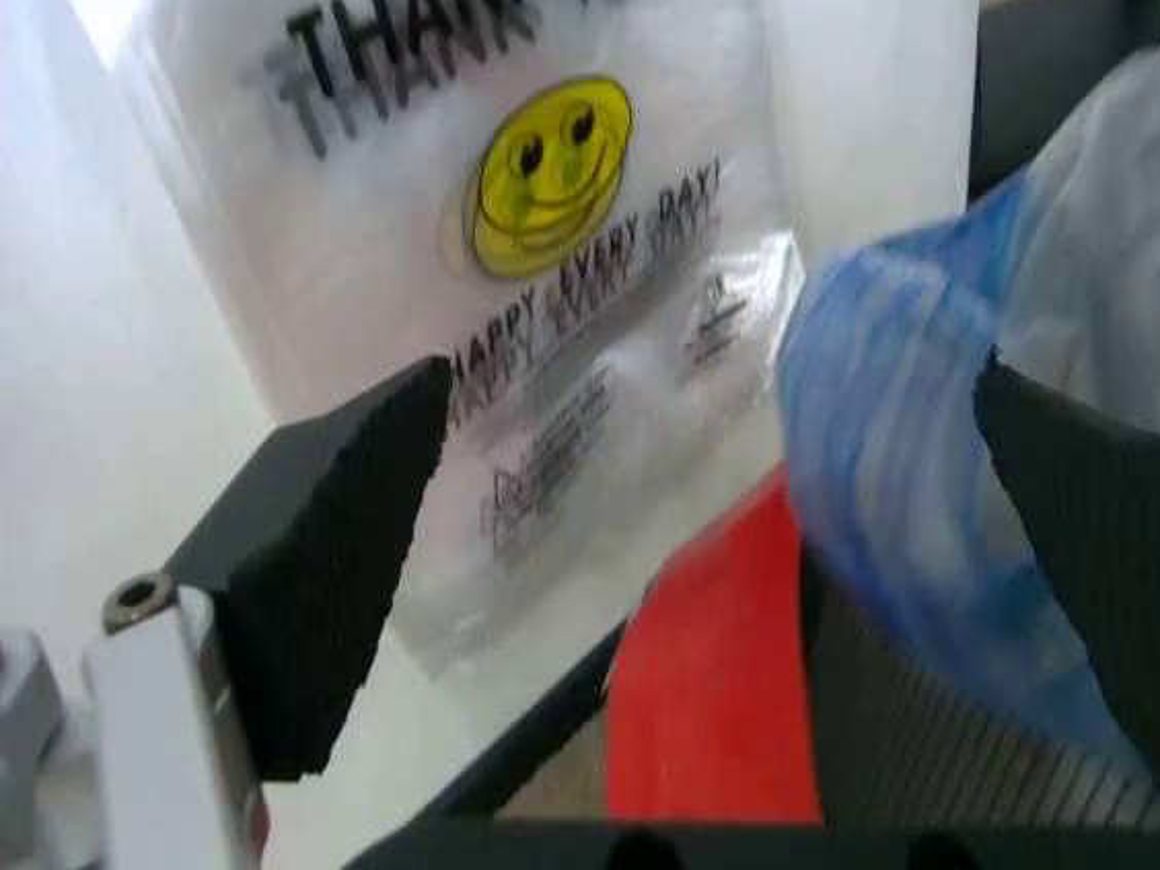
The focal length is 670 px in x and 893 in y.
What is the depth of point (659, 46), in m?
0.414
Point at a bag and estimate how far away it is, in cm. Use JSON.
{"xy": [459, 120], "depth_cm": 35.2}
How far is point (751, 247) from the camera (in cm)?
48.9
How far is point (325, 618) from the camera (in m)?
0.087
